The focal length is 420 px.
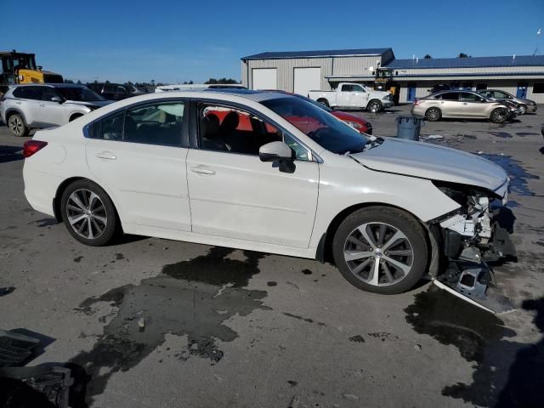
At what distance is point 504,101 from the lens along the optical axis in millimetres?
20844

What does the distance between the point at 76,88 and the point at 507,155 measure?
42.7 feet

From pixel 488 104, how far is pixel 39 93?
19324 mm

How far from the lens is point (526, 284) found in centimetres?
373

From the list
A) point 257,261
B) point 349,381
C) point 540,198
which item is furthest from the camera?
point 540,198

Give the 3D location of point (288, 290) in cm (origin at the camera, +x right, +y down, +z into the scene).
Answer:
(15, 76, 370)

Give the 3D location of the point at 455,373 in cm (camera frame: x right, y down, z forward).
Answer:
(115, 107, 263)

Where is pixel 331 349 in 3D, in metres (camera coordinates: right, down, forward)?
(0.41, 1.00, 2.88)

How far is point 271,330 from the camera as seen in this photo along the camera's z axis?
3113 mm

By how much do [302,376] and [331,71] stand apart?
146 ft

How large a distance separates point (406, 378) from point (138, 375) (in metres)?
1.68

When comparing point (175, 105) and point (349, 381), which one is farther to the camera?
point (175, 105)

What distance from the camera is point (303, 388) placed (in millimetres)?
2516

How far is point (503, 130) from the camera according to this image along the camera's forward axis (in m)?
17.2

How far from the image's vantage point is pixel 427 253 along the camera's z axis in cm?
339

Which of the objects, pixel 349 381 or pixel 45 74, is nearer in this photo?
pixel 349 381

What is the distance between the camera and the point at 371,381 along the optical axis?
257 centimetres

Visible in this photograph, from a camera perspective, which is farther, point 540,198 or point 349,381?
point 540,198

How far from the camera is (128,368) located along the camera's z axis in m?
2.71

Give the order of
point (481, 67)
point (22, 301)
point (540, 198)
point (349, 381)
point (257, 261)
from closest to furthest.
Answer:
point (349, 381) → point (22, 301) → point (257, 261) → point (540, 198) → point (481, 67)

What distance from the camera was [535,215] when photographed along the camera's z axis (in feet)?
18.7

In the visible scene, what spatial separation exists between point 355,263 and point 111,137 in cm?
276

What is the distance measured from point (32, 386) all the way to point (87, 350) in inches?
16.2
